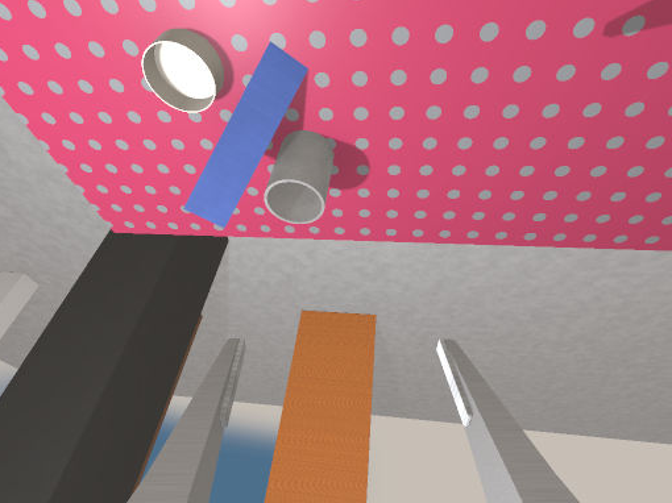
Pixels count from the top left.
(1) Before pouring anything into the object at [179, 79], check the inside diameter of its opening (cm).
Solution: 6.7
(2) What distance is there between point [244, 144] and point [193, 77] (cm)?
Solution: 9.6
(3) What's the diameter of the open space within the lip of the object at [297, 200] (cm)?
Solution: 5.8
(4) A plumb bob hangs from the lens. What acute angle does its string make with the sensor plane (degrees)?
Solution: 38
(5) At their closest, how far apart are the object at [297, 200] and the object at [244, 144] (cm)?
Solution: 1.9
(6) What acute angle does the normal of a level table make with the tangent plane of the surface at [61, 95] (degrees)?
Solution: 90
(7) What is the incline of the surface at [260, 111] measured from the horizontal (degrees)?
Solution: 46
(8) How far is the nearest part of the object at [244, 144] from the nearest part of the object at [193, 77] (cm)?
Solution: 2.1
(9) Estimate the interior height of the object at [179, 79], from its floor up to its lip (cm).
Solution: 2.4
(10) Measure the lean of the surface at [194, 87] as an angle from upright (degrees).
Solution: 90
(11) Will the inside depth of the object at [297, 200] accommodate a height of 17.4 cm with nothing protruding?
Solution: no
